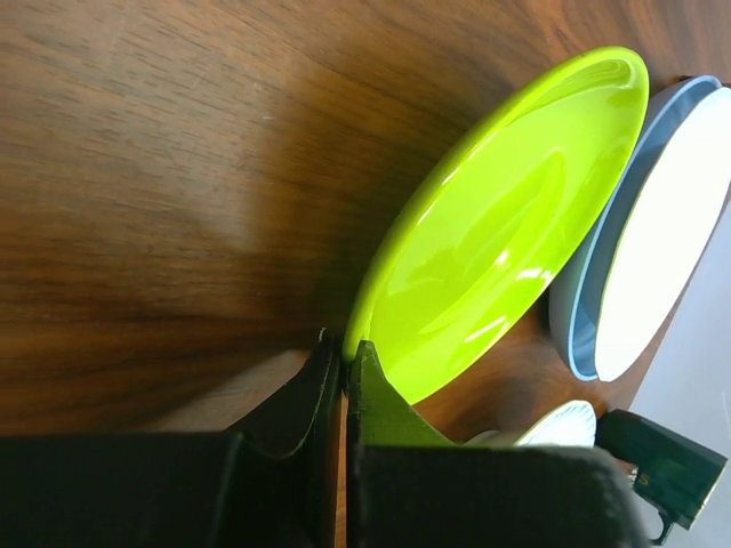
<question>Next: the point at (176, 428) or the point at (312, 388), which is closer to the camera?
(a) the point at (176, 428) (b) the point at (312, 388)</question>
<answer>b</answer>
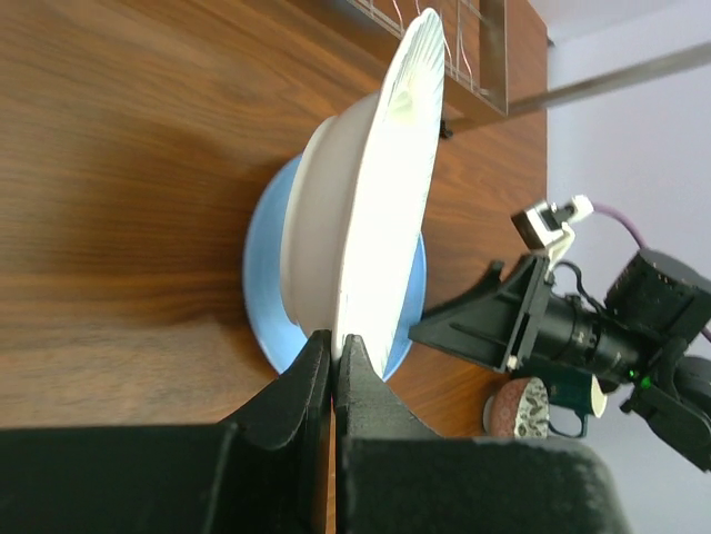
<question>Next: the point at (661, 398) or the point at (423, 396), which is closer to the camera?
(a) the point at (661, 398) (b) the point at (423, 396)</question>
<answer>a</answer>
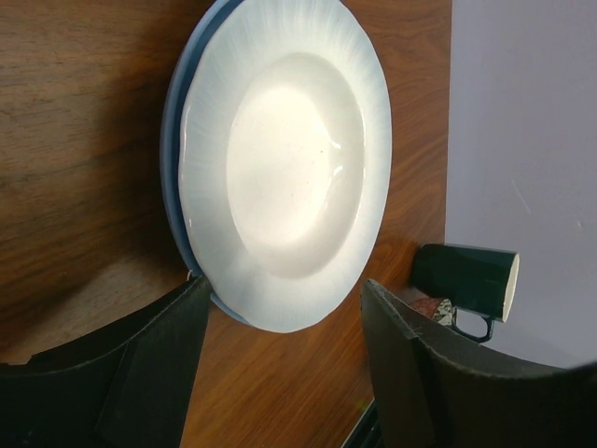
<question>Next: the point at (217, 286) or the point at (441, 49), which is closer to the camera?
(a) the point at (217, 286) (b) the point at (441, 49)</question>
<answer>a</answer>
